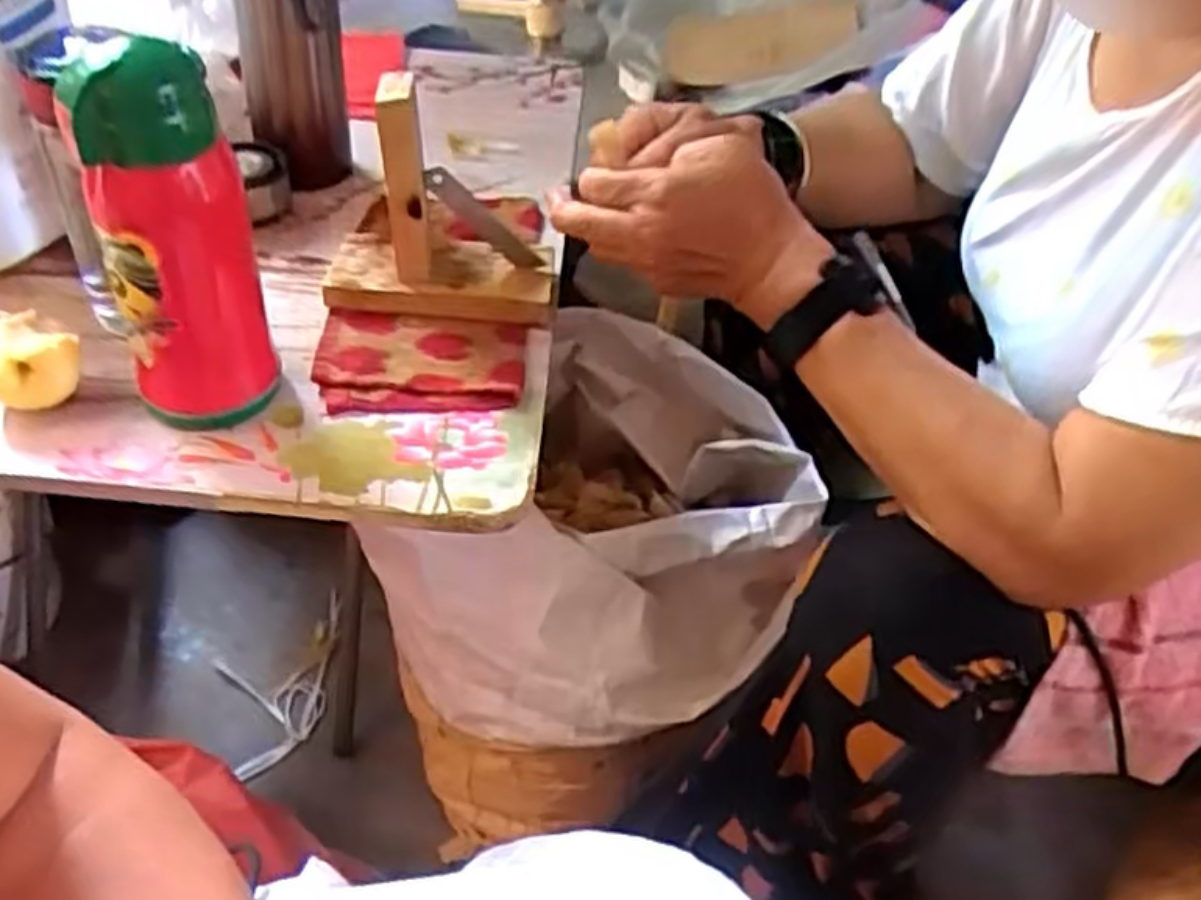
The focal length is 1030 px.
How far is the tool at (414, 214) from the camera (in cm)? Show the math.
Edges: (409, 72), (409, 315)
Physical span parallel to the image plane ≈ 15.3 cm
Apparent span = 315 - 72 = 243 px
Distance = focal length * physical span / apparent span = 1030 * 15.3 / 243 = 64.9 cm
